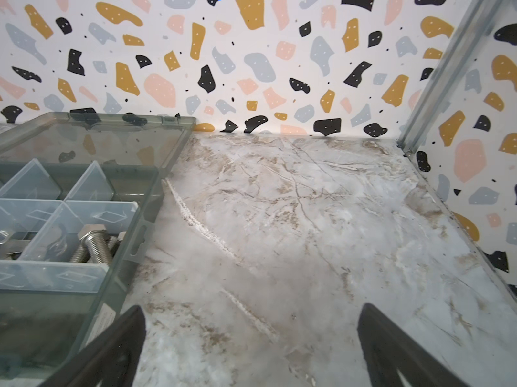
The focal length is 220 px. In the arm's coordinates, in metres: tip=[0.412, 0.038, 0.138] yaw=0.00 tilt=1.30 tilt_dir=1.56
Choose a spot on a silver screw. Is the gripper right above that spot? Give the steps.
Silver screw: pixel (92, 235)
Going straight down, the gripper lands at: (247, 376)
Error right in the image ≈ -0.158 m
Error up in the image ≈ 0.095 m
Image right, in the arm's axes = (cos(yaw), sin(yaw)) = (cos(0.00), sin(0.00)) = (1.000, 0.000)
Image up, in the arm's axes = (-sin(yaw), cos(yaw)) = (0.000, 1.000)
Move = error right × image right + error up × image up = -0.158 × (1.000, 0.000) + 0.095 × (0.000, 1.000) = (-0.158, 0.095) m
New position = tip + move = (0.412, 0.038) + (-0.158, 0.095) = (0.254, 0.133) m
Distance to move = √((-0.158)² + 0.095²) = 0.184 m
Lined up (within 0.02 m)? 0.184 ≥ 0.02, so no
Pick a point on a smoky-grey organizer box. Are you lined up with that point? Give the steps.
Smoky-grey organizer box: pixel (70, 171)
Going straight down, the gripper lands at: (247, 376)
Error right in the image ≈ -0.231 m
Error up in the image ≈ 0.183 m
Image right, in the arm's axes = (cos(yaw), sin(yaw)) = (cos(0.00), sin(0.00)) = (1.000, 0.000)
Image up, in the arm's axes = (-sin(yaw), cos(yaw)) = (0.000, 1.000)
Move = error right × image right + error up × image up = -0.231 × (1.000, 0.000) + 0.183 × (0.000, 1.000) = (-0.231, 0.183) m
New position = tip + move = (0.412, 0.038) + (-0.231, 0.183) = (0.181, 0.221) m
Distance to move = √((-0.231)² + 0.183²) = 0.295 m
Lined up (within 0.02 m)? 0.295 ≥ 0.02, so no
